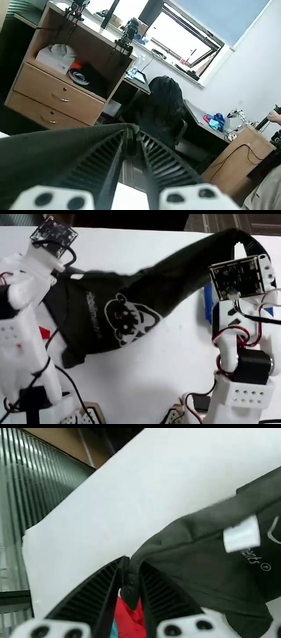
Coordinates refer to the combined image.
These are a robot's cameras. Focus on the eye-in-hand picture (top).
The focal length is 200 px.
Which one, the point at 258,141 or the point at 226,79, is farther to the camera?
the point at 226,79

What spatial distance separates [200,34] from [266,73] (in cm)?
88.5

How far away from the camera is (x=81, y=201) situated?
0.233 ft

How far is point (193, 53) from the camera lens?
2.205 metres

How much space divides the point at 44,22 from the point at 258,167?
1.826 m

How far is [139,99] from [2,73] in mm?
1250

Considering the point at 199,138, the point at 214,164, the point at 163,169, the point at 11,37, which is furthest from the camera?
the point at 199,138

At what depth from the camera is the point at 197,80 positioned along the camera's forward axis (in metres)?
2.249

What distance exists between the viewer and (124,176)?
1718mm

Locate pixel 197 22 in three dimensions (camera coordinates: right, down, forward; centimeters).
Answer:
(54.0, -85.9, 207.0)

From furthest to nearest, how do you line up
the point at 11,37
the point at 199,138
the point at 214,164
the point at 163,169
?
the point at 199,138, the point at 214,164, the point at 11,37, the point at 163,169

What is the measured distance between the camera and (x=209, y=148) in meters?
2.261

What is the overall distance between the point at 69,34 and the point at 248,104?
2036 mm

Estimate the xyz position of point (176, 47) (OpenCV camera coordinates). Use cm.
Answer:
(34.3, -64.2, 218.3)

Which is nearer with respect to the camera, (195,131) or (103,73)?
(103,73)

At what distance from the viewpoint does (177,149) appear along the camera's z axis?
7.656 ft

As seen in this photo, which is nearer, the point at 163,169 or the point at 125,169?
the point at 163,169

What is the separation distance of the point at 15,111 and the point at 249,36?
224.9 centimetres

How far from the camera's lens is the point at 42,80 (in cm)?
129.2

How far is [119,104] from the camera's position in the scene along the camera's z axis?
216.0cm

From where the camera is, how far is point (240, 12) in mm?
2024

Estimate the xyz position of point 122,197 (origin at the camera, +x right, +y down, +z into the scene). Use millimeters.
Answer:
(-59, 240, 515)

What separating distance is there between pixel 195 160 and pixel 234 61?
1.226m
